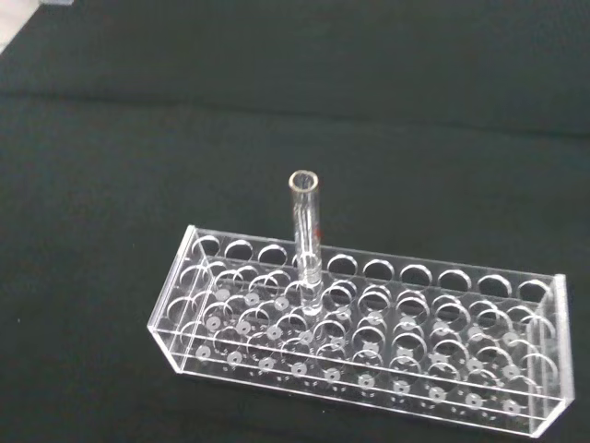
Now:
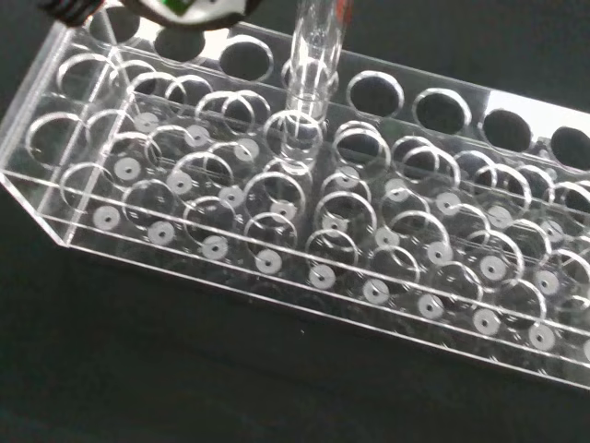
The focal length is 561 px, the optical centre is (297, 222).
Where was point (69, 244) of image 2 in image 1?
[182, 370]
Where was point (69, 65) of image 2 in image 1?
[184, 272]
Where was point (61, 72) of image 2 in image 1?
[181, 276]
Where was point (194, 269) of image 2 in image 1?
[255, 378]
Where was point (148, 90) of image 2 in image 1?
[223, 277]
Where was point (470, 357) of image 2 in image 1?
[429, 418]
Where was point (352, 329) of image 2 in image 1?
[354, 407]
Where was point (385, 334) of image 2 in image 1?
[375, 408]
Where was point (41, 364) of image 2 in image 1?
out of view
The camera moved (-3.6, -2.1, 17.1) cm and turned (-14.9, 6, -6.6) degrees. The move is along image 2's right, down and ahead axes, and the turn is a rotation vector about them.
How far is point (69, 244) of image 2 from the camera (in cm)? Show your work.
Same point in image 1: (182, 370)
Lens distortion: small
Without the rotation = (182, 370) rotated by (14.9, -6, 6.6) degrees = (116, 206)
Shift in x = 116 - 69 = 47 px
Pixels from centre = 116 - 297 = -181 px
Depth = (focal length · move right - pixels from centre · move ahead) / shift = (561 · (-3.6) - (-181) · 17.1) / 47 = (-2019.6 - (-3095.1)) / 47 = 1075.5 / 47 = 22.9 cm
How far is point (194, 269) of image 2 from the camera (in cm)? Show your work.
Same point in image 1: (255, 378)
Lens distortion: small
Without the rotation = (255, 378) rotated by (14.9, -6, 6.6) degrees = (189, 221)
Shift in y = 221 - 269 = -48 px
Pixels from centre = 221 - 222 = -1 px
Depth = (focal length · move down - pixels from centre · move ahead) / shift = (561 · (-2.1) - (-1) · 17.1) / (-48) = (-1178.1 - (-17.1)) / (-48) = -1161 / (-48) = 24.2 cm
